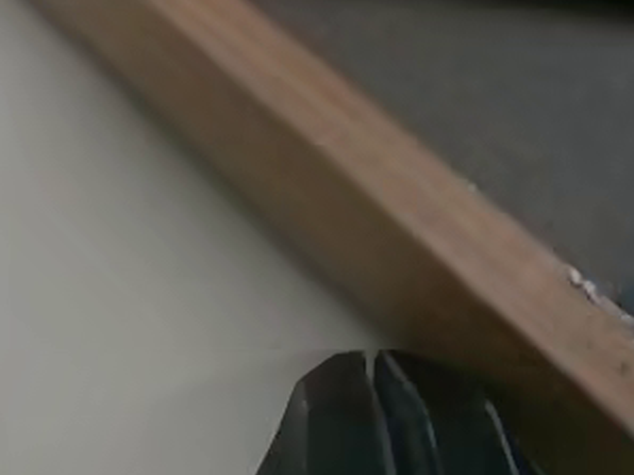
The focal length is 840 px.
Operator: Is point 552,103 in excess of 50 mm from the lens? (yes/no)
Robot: yes
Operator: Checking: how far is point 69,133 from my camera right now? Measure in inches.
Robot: Point 69,133 sits about 4.8 in away.
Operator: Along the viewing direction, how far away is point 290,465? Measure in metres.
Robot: Its depth is about 0.069 m.
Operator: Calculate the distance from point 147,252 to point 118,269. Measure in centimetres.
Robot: Best guess: 0.5 cm.
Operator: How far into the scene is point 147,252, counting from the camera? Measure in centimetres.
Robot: Point 147,252 sits about 11.1 cm away.
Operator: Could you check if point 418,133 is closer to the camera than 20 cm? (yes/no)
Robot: yes
